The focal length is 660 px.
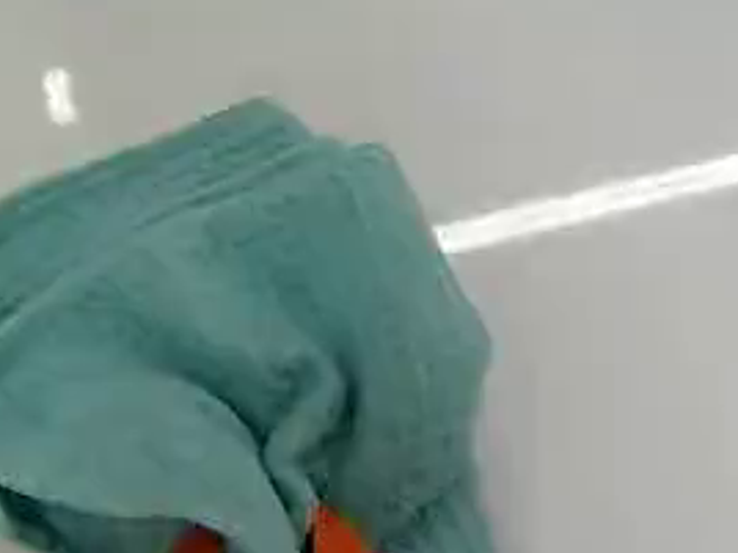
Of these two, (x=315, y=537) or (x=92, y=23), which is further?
(x=92, y=23)

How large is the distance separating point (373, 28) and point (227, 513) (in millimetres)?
218

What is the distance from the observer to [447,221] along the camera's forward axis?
0.828 feet

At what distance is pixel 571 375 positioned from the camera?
233mm

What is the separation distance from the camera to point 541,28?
29.4cm

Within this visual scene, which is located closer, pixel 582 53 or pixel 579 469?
pixel 579 469

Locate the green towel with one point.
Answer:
(213, 301)

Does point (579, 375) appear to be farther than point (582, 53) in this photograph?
No

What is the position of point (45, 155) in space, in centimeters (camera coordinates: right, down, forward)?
(-12.0, -4.5, 24.4)

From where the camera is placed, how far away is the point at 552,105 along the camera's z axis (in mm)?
279

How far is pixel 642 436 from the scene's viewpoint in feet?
0.743

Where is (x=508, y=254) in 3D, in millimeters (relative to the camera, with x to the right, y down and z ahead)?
(47, -6, 250)

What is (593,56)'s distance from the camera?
0.956 feet

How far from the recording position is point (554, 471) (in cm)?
21.7

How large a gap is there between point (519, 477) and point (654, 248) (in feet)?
0.320

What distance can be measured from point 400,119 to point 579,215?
0.074 meters

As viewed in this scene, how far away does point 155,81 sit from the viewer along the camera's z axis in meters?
0.263

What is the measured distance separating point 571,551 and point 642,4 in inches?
8.50
